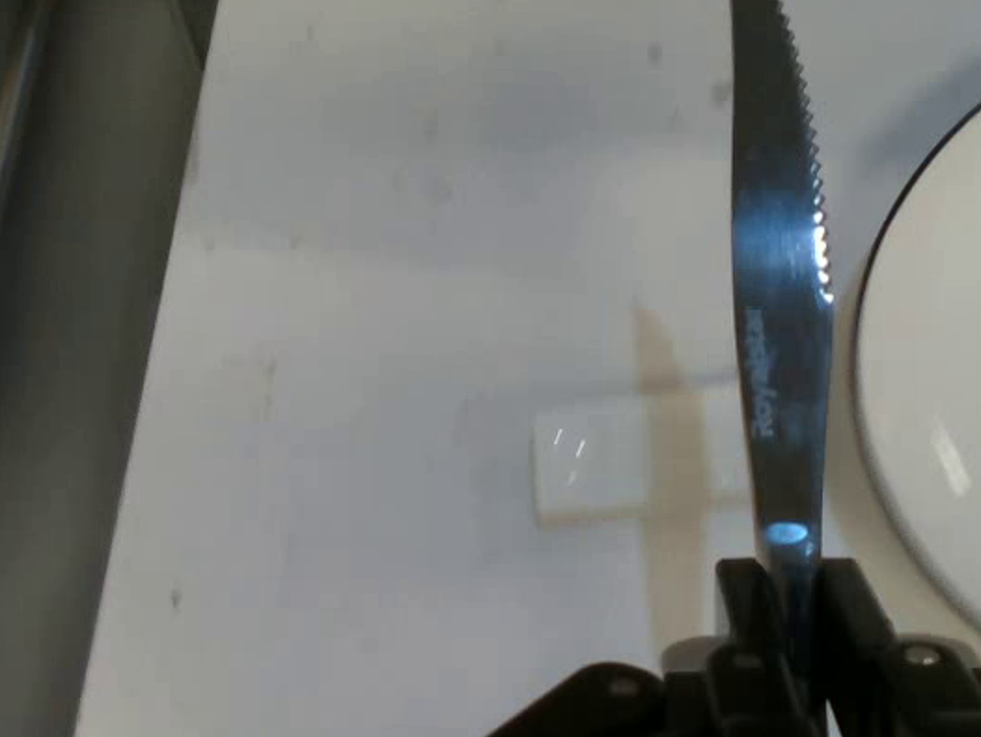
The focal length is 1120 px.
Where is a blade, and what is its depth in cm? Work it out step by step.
Location: (780, 247)
Edge pixels: (738, 336), (831, 331)
Size in pixels = sqrt((831 - 738)^2 + (336 - 331)^2) = 93 px
Actual size: about 1.4 cm
Distance = focal length * actual size / size in pixels = 1120 * 1.4 / 93 = 16.9 cm
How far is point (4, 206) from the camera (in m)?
0.439
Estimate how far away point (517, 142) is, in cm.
37.8
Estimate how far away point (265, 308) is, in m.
0.382
